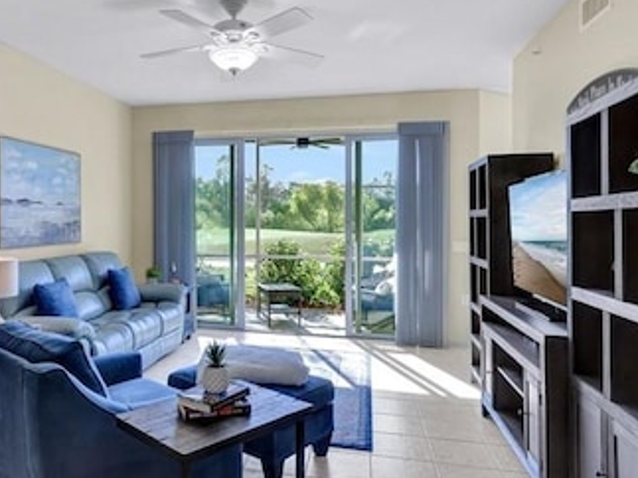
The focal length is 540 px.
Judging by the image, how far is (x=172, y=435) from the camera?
5.93 ft

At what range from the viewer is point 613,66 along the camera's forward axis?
3.12 metres

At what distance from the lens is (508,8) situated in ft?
12.5

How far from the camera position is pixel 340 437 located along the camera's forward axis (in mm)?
3547

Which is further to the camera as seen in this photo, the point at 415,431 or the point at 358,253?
the point at 358,253

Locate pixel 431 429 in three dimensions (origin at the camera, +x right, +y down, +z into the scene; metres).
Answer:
(0.70, 1.24, 3.79)

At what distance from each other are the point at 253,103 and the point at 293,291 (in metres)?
2.31

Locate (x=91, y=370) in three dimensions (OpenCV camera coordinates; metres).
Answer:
(-0.93, 0.54, 2.11)

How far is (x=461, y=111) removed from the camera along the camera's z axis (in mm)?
6162

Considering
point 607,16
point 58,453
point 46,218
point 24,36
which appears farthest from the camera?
point 46,218

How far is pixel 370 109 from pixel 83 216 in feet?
11.0

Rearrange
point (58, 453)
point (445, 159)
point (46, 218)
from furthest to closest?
point (445, 159)
point (46, 218)
point (58, 453)

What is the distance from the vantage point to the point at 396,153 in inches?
251

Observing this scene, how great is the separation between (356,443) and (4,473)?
2080 mm

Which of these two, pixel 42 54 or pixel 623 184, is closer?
pixel 623 184

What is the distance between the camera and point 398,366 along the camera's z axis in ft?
17.5

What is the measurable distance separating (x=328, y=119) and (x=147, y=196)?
7.99 feet

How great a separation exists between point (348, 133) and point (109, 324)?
3.51 meters

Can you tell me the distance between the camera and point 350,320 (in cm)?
649

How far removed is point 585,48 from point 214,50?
224cm

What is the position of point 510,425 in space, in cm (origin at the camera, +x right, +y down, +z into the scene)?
(109, 110, 351)

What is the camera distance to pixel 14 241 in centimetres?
424

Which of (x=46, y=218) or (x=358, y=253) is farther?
(x=358, y=253)
